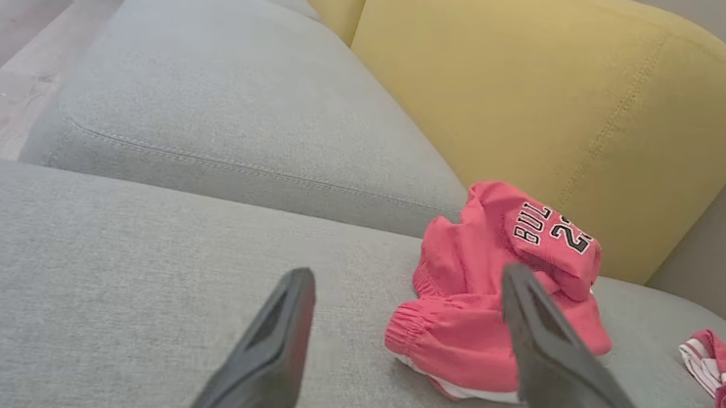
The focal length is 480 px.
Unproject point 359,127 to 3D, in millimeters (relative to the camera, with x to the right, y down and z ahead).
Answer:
(-3, -109, 704)

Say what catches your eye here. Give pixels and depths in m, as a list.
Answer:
- yellow backrest (550, 83): 0.685 m

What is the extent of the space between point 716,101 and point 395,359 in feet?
1.984

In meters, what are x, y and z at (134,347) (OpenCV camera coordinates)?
(-0.107, 0.068, 0.228)

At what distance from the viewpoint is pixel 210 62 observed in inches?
27.72

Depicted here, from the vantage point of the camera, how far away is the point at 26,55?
1.412m

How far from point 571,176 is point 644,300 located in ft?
0.625

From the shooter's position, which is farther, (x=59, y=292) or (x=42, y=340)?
(x=59, y=292)

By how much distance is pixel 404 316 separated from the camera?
25.4cm

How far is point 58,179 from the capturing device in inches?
13.75

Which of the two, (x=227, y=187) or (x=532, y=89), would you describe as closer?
(x=227, y=187)

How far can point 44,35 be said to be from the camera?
1588 mm

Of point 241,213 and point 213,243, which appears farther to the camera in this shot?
point 241,213

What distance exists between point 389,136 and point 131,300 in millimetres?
528

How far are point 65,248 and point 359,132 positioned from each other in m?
0.464

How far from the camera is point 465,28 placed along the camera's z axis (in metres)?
0.937

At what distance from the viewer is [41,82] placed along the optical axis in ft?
4.255

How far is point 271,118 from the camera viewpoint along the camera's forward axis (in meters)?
0.622
